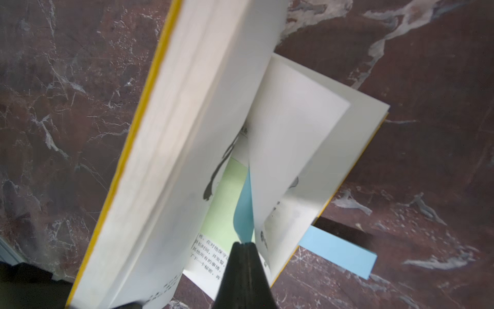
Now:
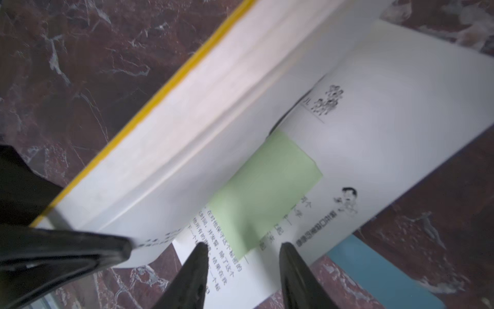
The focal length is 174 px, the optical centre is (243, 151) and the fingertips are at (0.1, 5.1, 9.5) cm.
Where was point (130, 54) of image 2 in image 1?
[110, 116]
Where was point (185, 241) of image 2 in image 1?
[196, 269]
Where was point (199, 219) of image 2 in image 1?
[201, 249]
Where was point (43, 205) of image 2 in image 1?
[62, 307]
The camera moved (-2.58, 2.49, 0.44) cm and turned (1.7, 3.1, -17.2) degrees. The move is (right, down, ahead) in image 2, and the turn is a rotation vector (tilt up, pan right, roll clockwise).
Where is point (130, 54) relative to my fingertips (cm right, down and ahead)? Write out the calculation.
Match in image 1: (110, 116)
Lens distortion: small, but non-square pixels can throw off triangulation
Estimated depth ≈ 21.4 cm
Right of the camera ≈ -13.9 cm
Down from the camera ≈ -11.1 cm
Offset = (right, down, depth) − fingertips = (-13.9, -11.1, 21.4) − (0.1, 5.1, 9.5) = (-14.0, -16.2, 11.9) cm
If I closed now, would that point be between the fingertips? no
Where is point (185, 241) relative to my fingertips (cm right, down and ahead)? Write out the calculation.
Match in image 1: (196, 269)
Lens distortion: small, but non-square pixels can throw off triangulation
Estimated depth ≈ 15.3 cm
Right of the camera ≈ -5.1 cm
Down from the camera ≈ 7.4 cm
Offset = (right, down, depth) − fingertips = (-5.1, 7.4, 15.3) − (0.1, 5.1, 9.5) = (-5.2, 2.3, 5.8) cm
If I closed now, would that point be between the fingertips? no
